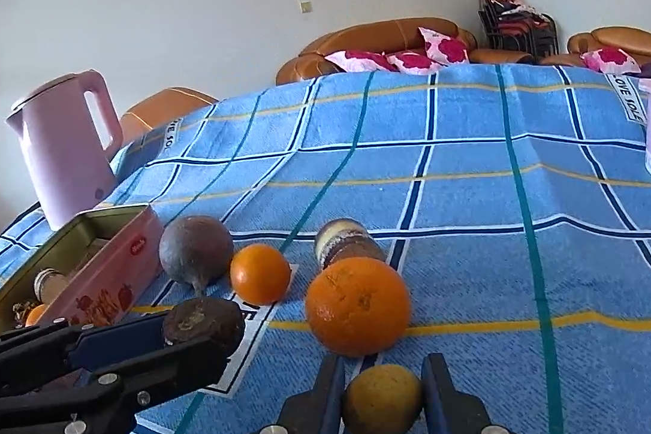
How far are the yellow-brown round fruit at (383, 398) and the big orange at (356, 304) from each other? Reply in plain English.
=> approx 5.0 cm
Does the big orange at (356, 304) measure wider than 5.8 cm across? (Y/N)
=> N.
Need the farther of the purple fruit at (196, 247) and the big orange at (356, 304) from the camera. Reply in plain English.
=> I think the purple fruit.
